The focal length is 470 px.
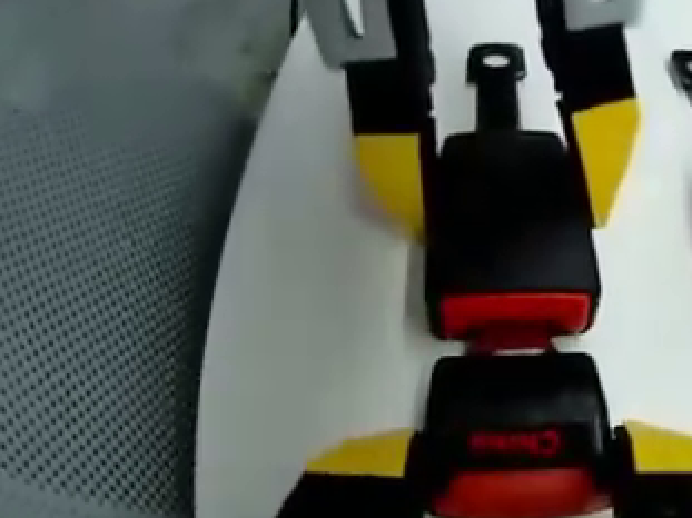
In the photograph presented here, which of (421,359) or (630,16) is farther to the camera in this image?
(421,359)

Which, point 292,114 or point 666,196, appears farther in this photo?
point 292,114

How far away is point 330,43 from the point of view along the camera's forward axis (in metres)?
0.128

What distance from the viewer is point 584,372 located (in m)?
0.111

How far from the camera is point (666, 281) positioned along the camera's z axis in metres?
0.133

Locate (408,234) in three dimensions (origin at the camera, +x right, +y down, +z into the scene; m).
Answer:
(0.023, -0.009, 0.171)

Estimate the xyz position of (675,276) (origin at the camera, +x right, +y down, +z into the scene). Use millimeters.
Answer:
(111, 8, 133)

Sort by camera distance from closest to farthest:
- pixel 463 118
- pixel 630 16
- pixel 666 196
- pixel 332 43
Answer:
pixel 630 16 → pixel 332 43 → pixel 666 196 → pixel 463 118

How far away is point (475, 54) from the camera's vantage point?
206 mm

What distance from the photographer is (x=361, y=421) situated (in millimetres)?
144

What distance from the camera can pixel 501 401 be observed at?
0.370 ft

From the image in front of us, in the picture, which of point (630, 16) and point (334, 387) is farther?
point (334, 387)

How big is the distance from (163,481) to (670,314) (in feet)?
0.641

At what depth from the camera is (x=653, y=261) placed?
5.44 inches

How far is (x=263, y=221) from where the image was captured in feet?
0.635

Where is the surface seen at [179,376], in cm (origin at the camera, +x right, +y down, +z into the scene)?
(-7.3, 4.9, 18.8)

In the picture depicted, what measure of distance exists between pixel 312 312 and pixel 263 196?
6.0cm

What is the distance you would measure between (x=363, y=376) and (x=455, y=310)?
0.041 meters

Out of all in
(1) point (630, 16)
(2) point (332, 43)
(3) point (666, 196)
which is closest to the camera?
(1) point (630, 16)

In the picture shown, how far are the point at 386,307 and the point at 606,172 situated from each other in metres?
0.085

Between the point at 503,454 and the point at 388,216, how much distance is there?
0.100m

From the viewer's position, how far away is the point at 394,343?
153mm

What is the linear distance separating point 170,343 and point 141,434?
0.140ft
